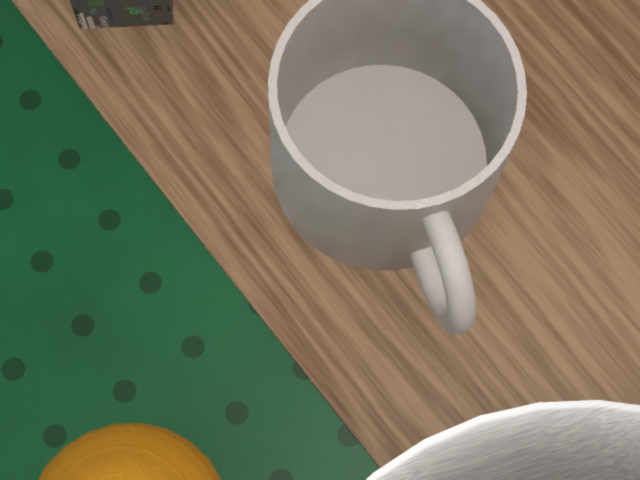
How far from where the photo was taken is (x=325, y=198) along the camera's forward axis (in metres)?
0.430

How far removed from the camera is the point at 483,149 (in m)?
0.501

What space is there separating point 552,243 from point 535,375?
0.052 meters

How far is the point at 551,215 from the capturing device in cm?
49.8

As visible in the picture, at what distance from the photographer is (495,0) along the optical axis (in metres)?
0.524

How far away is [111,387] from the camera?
1.569 ft

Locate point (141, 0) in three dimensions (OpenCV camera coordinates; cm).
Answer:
(-6.9, -9.2, 49.6)

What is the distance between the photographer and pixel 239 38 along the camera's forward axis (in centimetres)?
51.7

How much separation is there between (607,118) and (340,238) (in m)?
0.126

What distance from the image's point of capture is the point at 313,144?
19.70 inches

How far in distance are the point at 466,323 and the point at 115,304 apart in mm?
137

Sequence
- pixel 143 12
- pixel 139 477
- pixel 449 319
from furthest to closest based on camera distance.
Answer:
pixel 143 12 → pixel 449 319 → pixel 139 477

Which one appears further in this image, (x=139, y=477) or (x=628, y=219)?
(x=628, y=219)

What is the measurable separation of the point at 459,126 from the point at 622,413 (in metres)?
0.128

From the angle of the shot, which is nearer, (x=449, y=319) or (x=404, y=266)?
(x=449, y=319)

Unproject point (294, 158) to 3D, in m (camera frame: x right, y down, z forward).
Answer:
(-0.008, -0.027, 0.423)

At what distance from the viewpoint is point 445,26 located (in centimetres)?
46.6
